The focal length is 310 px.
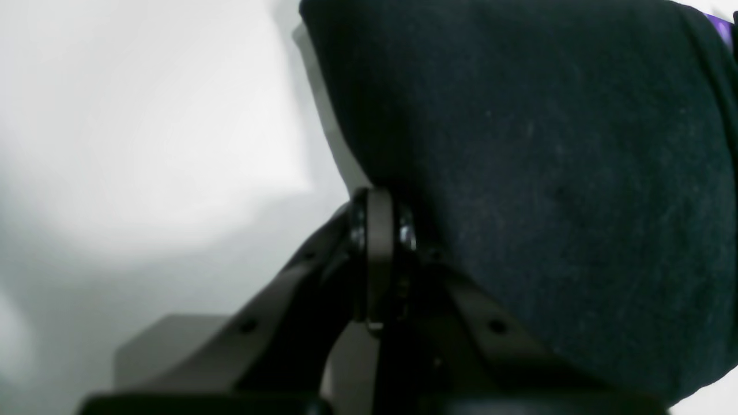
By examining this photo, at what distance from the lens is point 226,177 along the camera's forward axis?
110 millimetres

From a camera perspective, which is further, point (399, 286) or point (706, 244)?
point (706, 244)

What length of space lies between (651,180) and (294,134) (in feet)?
0.51

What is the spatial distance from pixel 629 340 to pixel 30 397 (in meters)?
0.22

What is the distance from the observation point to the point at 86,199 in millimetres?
102

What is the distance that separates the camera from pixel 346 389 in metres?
0.12

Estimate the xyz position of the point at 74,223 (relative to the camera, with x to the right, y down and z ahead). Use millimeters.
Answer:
(-99, 4, 102)

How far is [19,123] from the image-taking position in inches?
3.96

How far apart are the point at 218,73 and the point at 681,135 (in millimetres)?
205

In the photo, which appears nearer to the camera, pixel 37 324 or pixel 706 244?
pixel 37 324

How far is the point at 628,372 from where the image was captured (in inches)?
4.98

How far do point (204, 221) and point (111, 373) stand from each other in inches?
2.34

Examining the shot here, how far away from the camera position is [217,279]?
109 mm

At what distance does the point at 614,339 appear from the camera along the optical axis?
4.96 inches

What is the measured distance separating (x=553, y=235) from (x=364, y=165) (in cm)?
7.8

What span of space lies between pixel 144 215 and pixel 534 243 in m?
0.14

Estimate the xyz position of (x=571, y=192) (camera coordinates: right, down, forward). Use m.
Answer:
(0.077, -0.007, 0.123)

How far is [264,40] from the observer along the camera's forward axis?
0.12m

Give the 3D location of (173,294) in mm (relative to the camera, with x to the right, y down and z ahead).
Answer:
(-69, 29, 106)

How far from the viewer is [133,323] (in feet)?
0.34
